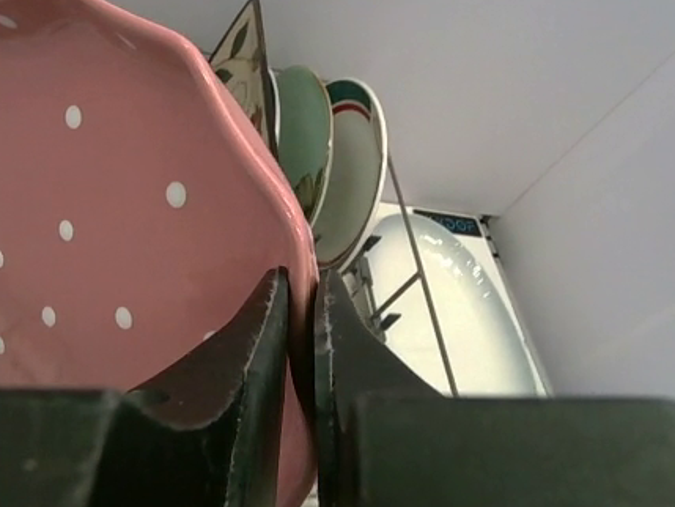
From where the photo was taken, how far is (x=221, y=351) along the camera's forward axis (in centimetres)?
9.4

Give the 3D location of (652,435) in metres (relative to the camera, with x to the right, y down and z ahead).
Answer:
(0.017, 0.010, 0.034)

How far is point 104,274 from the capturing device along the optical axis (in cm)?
18.1

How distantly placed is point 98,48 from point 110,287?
0.069m

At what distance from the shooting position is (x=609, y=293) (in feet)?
2.441

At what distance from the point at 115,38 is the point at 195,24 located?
40.8cm

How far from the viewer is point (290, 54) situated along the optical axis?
23.35 inches

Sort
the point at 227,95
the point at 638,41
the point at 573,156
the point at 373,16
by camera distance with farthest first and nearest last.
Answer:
the point at 573,156 > the point at 638,41 > the point at 373,16 > the point at 227,95

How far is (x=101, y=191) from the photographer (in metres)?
0.177

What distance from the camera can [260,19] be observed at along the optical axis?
477 mm

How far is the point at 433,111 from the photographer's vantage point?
70.0 centimetres

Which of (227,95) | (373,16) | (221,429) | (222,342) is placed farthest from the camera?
(373,16)

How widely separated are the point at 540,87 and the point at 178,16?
1.344ft

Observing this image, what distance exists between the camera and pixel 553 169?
0.828m

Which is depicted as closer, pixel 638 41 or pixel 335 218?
pixel 335 218

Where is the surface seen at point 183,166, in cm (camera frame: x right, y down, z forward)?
(-4.1, -2.3, 16.3)

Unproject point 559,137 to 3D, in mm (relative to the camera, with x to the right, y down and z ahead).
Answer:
(284, -148, 783)

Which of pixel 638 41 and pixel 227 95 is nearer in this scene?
pixel 227 95

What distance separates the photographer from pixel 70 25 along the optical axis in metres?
0.175

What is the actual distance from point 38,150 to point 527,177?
74.8cm

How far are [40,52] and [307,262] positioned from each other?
113 mm

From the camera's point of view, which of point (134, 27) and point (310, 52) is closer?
point (134, 27)
